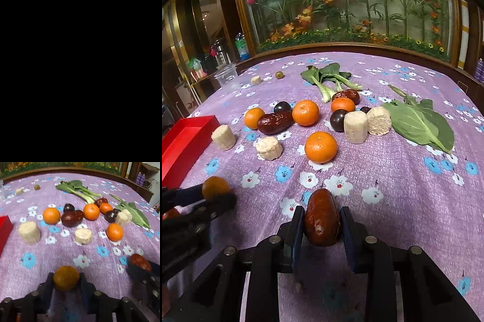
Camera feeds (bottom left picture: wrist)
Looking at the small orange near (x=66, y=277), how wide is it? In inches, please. Looks like 1.1 in.
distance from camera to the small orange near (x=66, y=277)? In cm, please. Around 10.1 cm.
